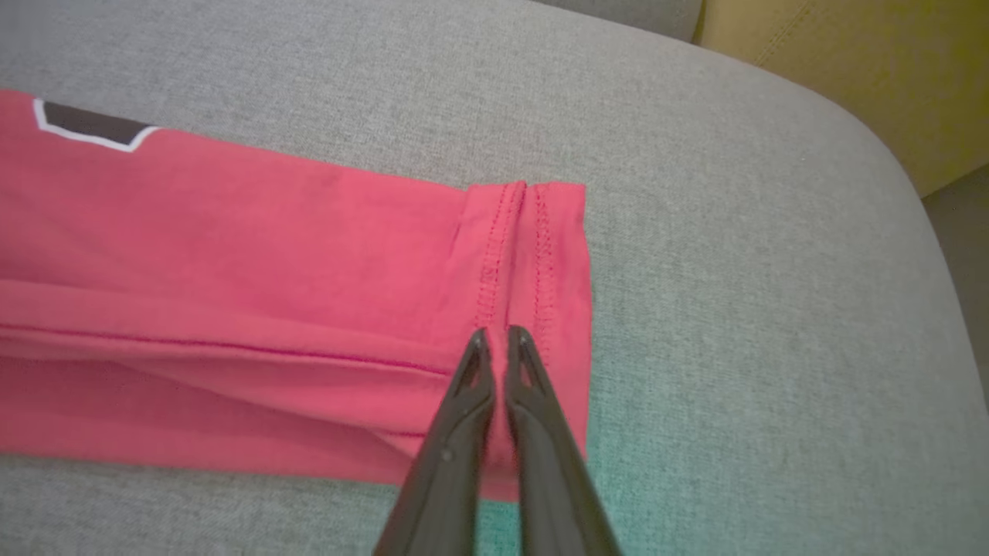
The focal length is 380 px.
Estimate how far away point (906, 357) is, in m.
0.17
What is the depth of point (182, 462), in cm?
10.3
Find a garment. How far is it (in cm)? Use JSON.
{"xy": [252, 290], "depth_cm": 11.0}
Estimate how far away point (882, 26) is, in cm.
25.8
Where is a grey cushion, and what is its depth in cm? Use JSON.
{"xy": [788, 441], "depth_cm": 13.9}
